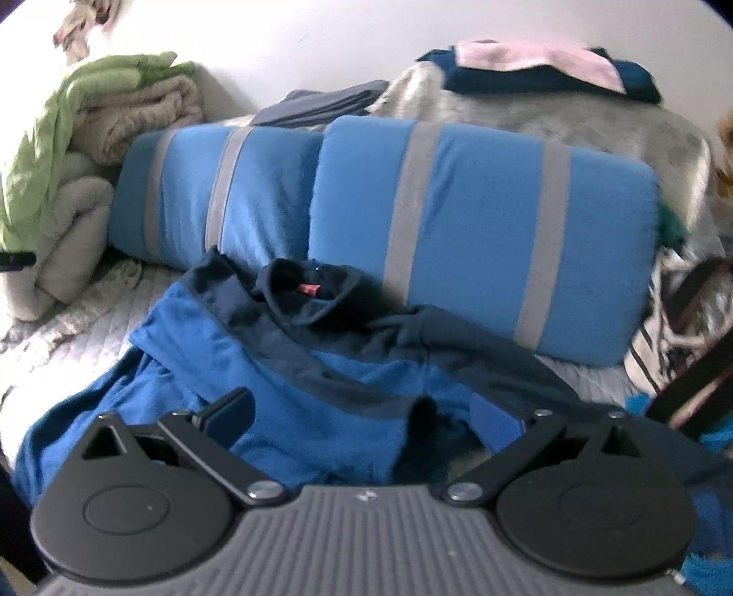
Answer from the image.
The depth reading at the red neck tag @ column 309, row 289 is 555 mm.
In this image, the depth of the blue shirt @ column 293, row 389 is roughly 399 mm.
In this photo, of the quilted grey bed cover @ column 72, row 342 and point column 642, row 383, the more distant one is the quilted grey bed cover @ column 72, row 342.
